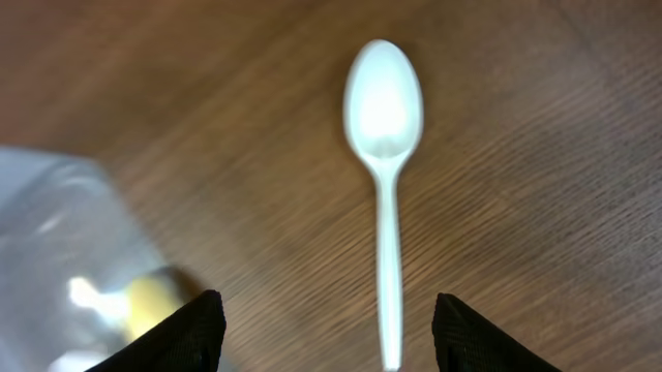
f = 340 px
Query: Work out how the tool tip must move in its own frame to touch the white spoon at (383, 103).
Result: 1.1 in to the right; 1.5 in up; 4.0 in forward
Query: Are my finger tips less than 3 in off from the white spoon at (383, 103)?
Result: nope
